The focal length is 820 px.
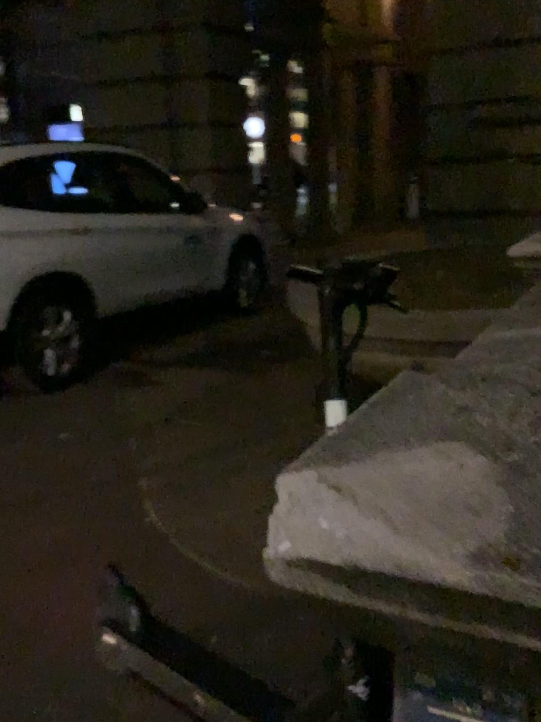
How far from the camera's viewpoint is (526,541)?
653 millimetres

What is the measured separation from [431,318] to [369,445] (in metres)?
2.12

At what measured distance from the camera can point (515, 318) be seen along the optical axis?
1.48 metres

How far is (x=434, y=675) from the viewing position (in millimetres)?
713

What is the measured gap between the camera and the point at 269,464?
370 cm

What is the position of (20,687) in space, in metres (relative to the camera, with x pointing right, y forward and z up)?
(-0.67, 2.18, -0.87)

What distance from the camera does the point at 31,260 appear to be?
4.94m

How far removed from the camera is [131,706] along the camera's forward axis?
6.88ft

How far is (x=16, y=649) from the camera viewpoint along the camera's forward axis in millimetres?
2352

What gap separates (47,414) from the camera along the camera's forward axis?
4.54 metres

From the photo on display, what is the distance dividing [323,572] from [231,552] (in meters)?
2.30

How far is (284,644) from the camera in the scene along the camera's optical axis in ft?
7.73

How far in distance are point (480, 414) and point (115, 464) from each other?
3038mm

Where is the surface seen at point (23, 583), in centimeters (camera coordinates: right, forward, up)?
(-82, 272, -74)

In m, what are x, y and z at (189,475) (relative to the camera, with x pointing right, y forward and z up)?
(-0.36, 3.62, -0.51)

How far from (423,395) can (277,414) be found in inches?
133
